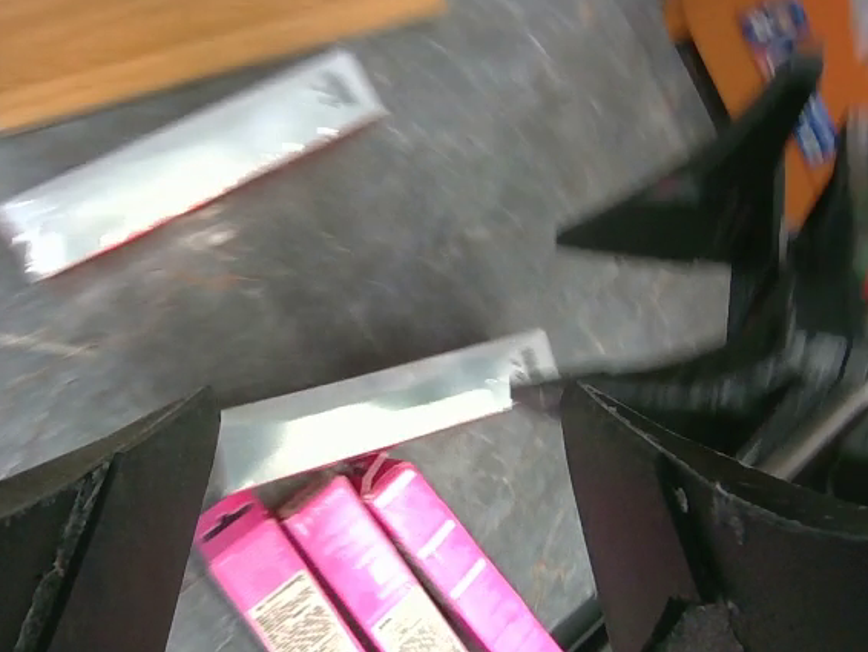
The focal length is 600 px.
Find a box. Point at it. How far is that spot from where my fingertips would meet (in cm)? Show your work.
Where the fingertips would meet: pixel (388, 401), depth ≈ 14.9 cm
Box: pixel (341, 539), depth ≈ 31.6 cm
Forward = object depth − fingertip depth = 31.6 − 14.9 = 16.7 cm
Right of the fingertips ≈ -2.7 cm
Down from the fingertips ≈ 9.4 cm
Straight-line distance = √(forward² + right² + down²) = √(16.7² + (-2.7)² + 9.4²) = 19.4 cm
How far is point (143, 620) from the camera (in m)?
0.10
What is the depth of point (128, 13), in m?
0.33
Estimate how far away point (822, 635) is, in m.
0.06
